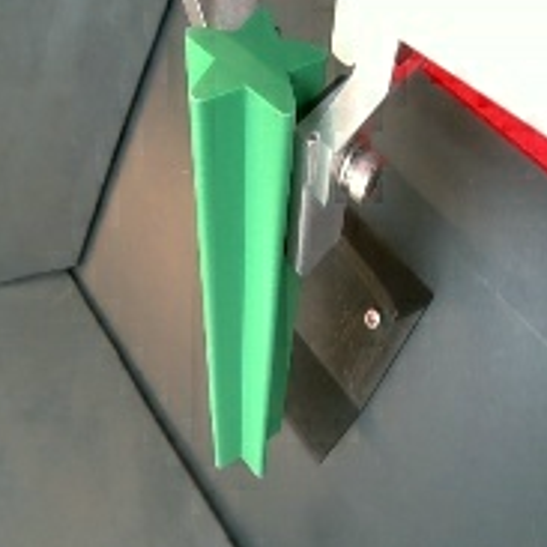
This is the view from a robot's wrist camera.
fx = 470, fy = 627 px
The real-world distance between the spot at [207, 536] and the spot at [94, 410] is approximately 14.0 centimetres.
The spot at [28, 73] has a depth from the camera of 40.9 centimetres.
Of the spot at [118, 297] and the spot at [207, 536], the shallower in depth is the spot at [207, 536].
Along the camera's viewing axis, the spot at [40, 408] is 43.1 centimetres out.
